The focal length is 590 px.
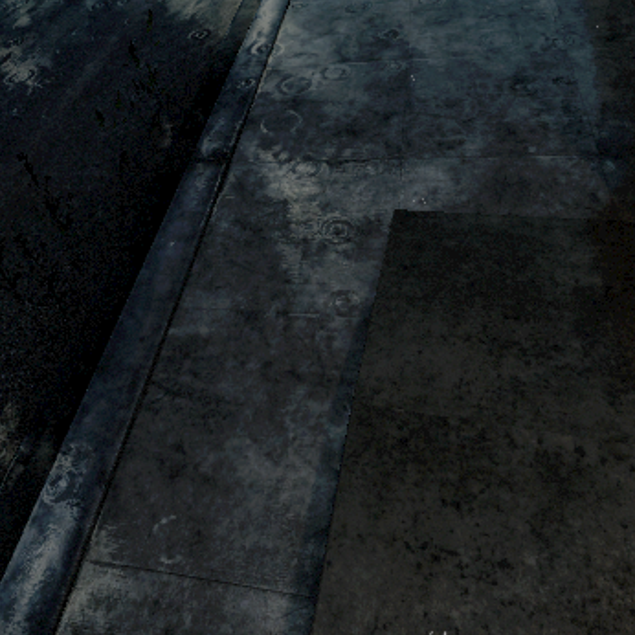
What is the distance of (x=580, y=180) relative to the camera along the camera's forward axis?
3719mm

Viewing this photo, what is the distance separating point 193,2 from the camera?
22.3ft

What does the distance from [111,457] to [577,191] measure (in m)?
3.07

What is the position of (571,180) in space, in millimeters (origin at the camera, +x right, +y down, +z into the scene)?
(1581, -876, 3726)

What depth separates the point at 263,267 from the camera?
3.58 m

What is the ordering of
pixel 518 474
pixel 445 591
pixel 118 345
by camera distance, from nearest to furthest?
1. pixel 445 591
2. pixel 518 474
3. pixel 118 345

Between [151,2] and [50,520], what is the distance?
6.59m

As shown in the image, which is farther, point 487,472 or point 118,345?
point 118,345

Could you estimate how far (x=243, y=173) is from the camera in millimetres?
4157

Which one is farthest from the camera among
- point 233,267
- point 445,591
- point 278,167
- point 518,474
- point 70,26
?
point 70,26

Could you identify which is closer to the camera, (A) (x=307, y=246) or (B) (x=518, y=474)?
(B) (x=518, y=474)

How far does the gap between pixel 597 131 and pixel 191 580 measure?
12.0ft

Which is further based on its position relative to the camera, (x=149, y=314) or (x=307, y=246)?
(x=307, y=246)

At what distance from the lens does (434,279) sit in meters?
3.24

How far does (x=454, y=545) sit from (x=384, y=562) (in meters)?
0.26

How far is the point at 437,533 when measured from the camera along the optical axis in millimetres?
2354

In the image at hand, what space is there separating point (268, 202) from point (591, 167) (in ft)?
6.83

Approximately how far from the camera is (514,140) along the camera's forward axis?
4027 millimetres

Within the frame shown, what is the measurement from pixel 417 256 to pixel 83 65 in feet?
16.0

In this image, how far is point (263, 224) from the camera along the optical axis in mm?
3804

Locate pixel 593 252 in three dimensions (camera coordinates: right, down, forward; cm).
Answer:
(149, -38, 331)

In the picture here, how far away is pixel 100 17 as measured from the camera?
689cm

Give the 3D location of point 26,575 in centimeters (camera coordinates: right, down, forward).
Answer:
(-126, 109, 261)
